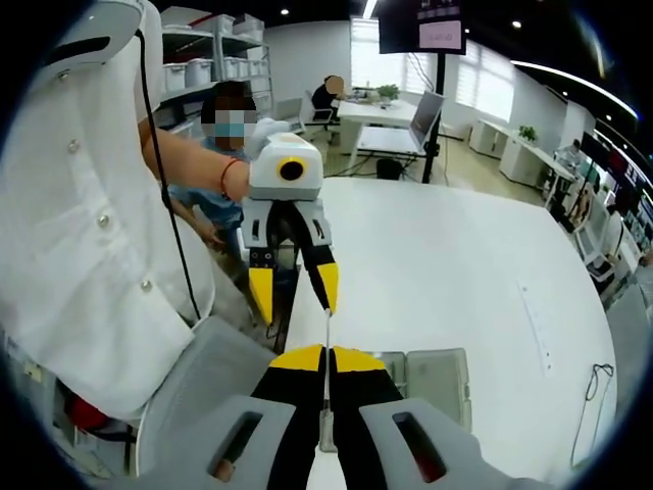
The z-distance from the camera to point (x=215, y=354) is 23.1cm.
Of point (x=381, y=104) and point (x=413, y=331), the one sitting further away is point (x=381, y=104).
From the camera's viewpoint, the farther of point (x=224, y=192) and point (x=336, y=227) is point (x=336, y=227).
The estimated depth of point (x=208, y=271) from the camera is 31.3cm.
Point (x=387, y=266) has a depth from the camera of 46.6cm.
